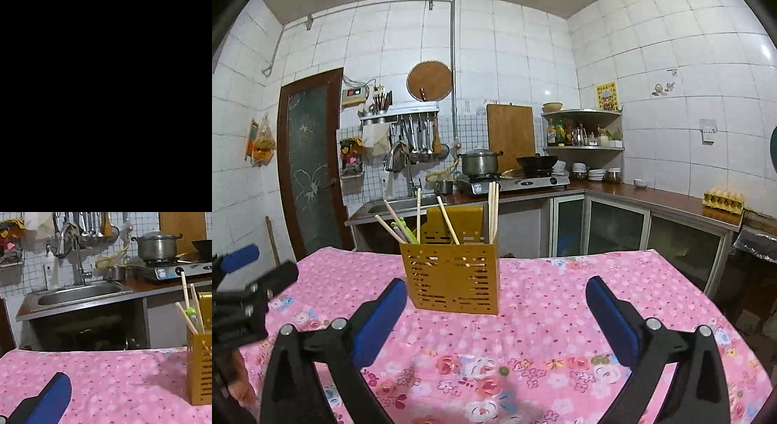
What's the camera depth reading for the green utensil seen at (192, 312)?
Its depth is about 0.30 meters.
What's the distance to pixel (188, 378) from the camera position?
0.37 meters.
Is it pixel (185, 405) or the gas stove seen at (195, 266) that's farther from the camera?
the gas stove seen at (195, 266)
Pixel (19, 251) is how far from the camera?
1.33 meters.
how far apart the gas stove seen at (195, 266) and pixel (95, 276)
Around 0.67 meters, point to point.
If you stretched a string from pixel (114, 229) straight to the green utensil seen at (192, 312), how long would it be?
Looks like 1.36 meters.
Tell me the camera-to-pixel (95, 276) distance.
1.55 meters.
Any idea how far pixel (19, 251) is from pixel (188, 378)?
The distance is about 1.29 meters.
